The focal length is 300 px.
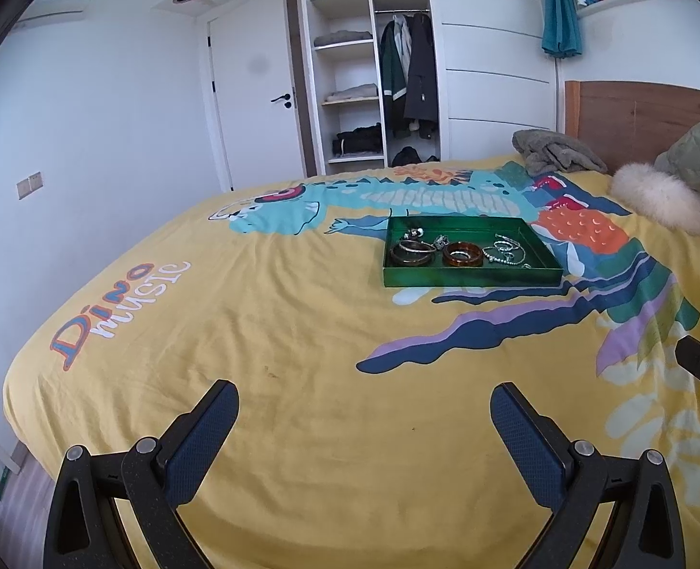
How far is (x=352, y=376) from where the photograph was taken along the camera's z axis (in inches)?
12.88

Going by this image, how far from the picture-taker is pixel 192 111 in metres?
1.94

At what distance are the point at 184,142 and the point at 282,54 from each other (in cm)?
103.2

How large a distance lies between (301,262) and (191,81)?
2475 millimetres

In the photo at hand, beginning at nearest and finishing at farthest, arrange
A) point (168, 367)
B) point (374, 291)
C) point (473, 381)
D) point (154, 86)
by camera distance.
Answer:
point (473, 381) < point (168, 367) < point (374, 291) < point (154, 86)

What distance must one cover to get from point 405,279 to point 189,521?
0.42 m

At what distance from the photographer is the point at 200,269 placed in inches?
23.71

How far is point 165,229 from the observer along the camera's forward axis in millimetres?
967

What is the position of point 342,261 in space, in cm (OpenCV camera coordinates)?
(-1.3, -4.1, 54.0)

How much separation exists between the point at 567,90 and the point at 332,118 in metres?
1.46

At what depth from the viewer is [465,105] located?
1350mm

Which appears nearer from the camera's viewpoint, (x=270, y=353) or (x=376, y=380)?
(x=376, y=380)

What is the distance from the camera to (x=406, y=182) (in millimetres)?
970

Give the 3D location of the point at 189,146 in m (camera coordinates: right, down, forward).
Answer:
(-1.338, -1.142, 2.000)

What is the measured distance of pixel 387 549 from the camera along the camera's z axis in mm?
161

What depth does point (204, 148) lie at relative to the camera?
2188mm

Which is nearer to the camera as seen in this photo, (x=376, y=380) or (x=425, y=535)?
(x=425, y=535)

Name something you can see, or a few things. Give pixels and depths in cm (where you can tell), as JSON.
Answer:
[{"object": "grey towel", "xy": [556, 152], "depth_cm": 73.2}, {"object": "brown amber bangle", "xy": [463, 255]}, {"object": "wooden headboard", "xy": [647, 116]}]
